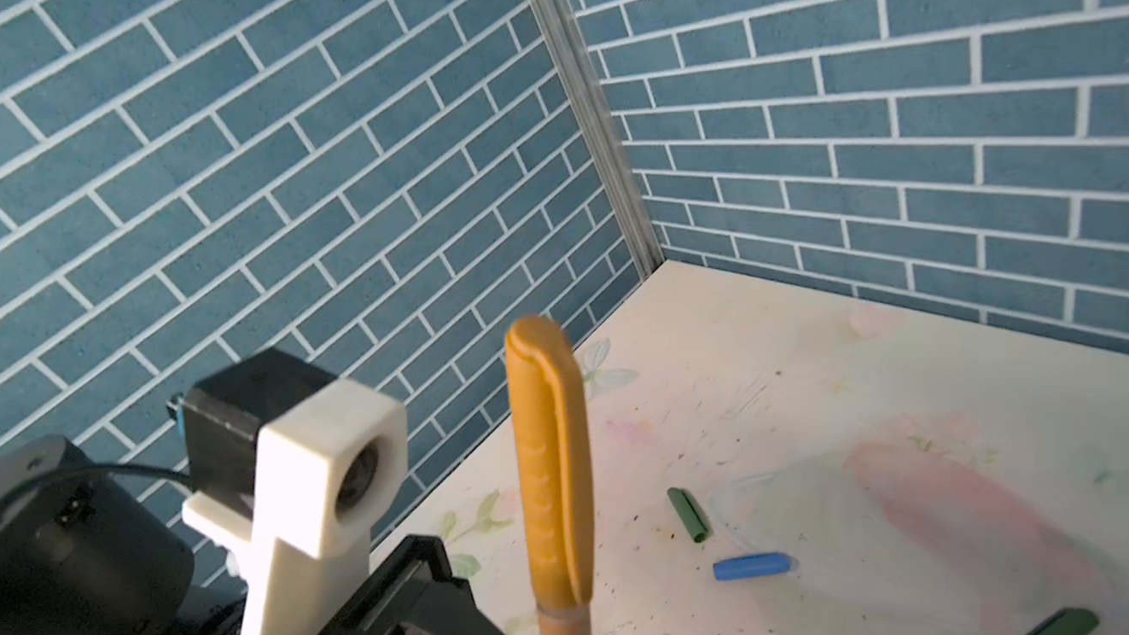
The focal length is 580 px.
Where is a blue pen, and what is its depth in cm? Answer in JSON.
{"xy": [766, 563], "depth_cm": 46.7}
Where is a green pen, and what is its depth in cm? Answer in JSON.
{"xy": [1056, 634], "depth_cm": 35.4}
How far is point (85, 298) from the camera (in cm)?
53.6
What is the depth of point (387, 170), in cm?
66.2
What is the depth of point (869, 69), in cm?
48.7
